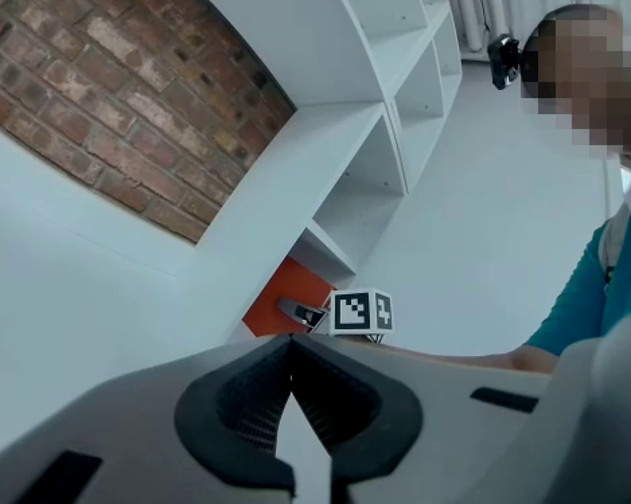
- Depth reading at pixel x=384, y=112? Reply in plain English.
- Looking through the camera, pixel x=384, y=112 is about 31.0 centimeters away.
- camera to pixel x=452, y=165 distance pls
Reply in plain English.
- Looking through the camera, pixel x=452, y=165 is about 75.6 centimeters away.
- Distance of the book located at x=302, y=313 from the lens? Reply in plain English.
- The book located at x=302, y=313 has a depth from the camera of 34.3 centimeters.
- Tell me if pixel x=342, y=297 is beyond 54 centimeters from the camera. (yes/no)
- no
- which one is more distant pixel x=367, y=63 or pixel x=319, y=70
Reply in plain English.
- Between pixel x=367, y=63 and pixel x=319, y=70, the more distant from the lens is pixel x=319, y=70.
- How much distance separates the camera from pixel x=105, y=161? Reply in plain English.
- The estimated depth of pixel x=105, y=161 from the camera is 25.5 centimeters.
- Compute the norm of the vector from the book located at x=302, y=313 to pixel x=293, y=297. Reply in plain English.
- From the book located at x=302, y=313 to pixel x=293, y=297 it is 4.4 centimeters.
